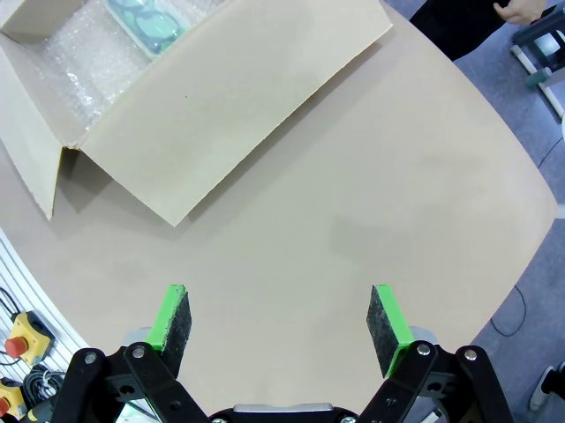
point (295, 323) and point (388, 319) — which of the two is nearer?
point (388, 319)

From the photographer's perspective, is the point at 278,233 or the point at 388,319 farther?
the point at 278,233

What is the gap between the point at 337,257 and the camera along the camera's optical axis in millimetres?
342

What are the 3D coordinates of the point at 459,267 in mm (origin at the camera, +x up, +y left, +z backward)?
(-60, -213, -342)

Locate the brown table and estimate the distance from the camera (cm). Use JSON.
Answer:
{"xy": [397, 203], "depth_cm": 34.1}

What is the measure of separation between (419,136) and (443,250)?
13.7cm

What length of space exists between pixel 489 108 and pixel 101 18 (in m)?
0.539

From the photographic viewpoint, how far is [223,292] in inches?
13.53

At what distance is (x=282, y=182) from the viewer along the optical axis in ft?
1.119

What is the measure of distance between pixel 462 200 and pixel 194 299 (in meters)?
0.333

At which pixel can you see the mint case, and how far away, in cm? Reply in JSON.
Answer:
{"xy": [146, 21], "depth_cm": 31.2}

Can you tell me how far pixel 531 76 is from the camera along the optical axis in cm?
98.0

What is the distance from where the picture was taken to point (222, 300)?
1.128 feet

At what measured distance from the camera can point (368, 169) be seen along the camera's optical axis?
13.40 inches

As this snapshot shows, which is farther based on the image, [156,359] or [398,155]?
[398,155]

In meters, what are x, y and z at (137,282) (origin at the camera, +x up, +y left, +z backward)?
(-0.076, 0.171, -0.344)

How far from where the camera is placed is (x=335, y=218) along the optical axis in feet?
1.121

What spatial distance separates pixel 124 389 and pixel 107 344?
326 mm

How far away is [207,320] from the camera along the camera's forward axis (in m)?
0.344
